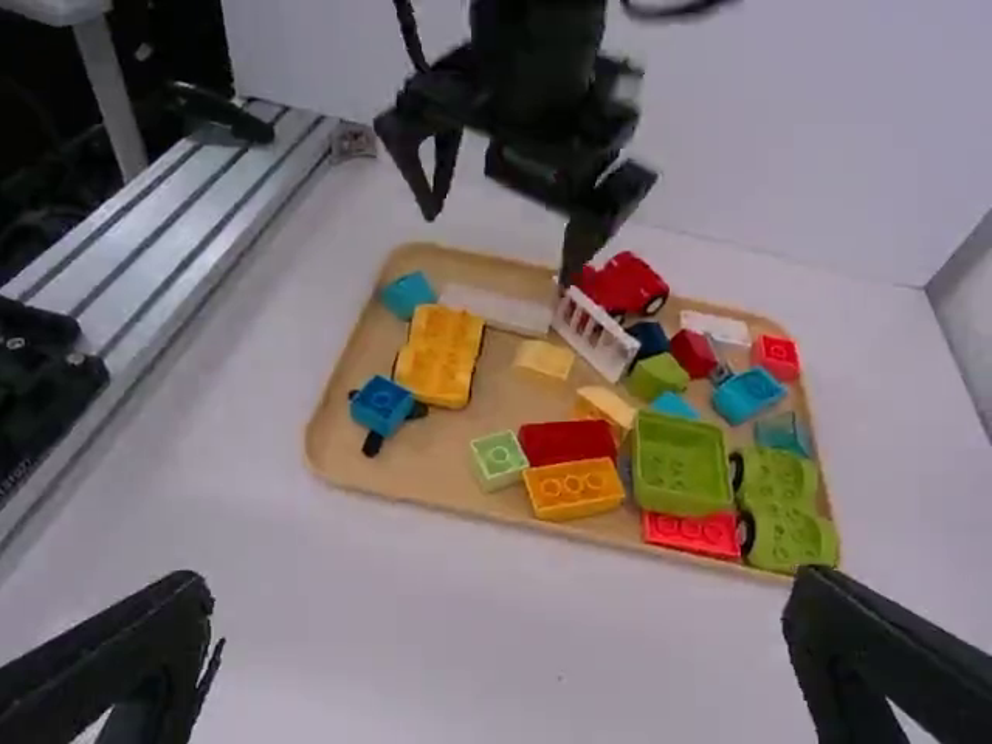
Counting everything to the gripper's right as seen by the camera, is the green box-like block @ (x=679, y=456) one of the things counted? Yes
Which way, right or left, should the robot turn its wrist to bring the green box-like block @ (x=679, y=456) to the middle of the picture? Right
